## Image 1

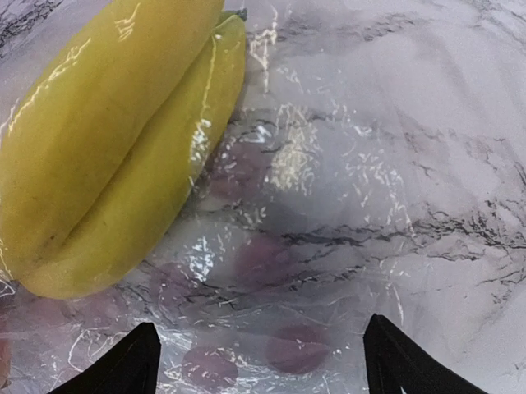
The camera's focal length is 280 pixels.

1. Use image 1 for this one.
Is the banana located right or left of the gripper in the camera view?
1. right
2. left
2
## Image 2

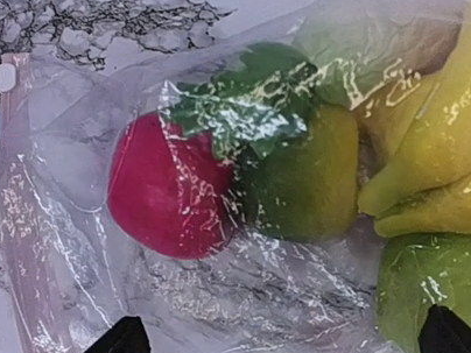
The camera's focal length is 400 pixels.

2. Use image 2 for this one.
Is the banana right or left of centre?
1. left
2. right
2
